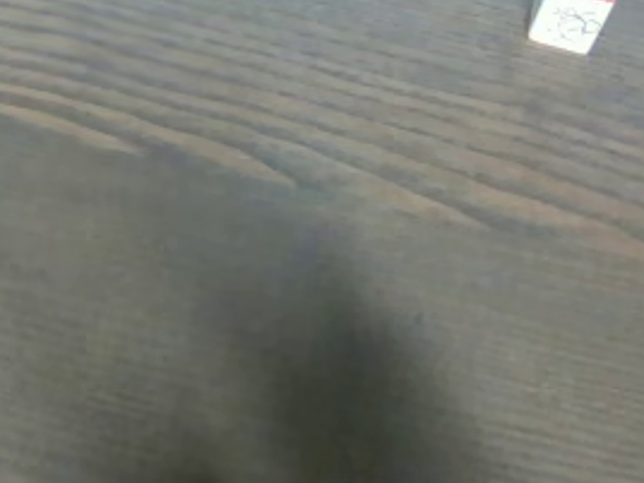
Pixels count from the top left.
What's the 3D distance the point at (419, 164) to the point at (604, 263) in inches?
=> 3.2 inches.
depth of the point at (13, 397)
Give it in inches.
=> 9.6 inches.
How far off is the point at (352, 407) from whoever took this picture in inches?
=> 10.1 inches.
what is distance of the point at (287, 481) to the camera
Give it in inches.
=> 9.4 inches.
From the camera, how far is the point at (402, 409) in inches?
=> 10.1 inches.
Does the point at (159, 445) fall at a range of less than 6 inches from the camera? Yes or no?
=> No.
